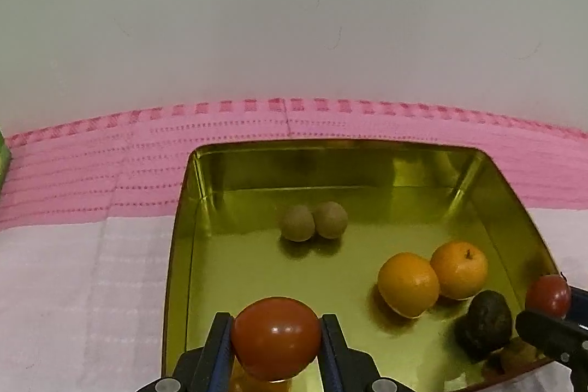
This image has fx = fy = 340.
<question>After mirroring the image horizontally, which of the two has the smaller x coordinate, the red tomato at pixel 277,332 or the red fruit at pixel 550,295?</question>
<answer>The red fruit.</answer>
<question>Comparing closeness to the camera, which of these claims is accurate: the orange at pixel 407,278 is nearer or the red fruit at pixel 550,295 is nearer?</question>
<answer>The red fruit is nearer.</answer>
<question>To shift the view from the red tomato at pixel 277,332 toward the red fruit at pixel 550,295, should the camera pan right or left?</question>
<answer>Right.</answer>
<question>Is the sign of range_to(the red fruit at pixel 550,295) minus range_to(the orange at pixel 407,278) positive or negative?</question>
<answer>Negative.</answer>
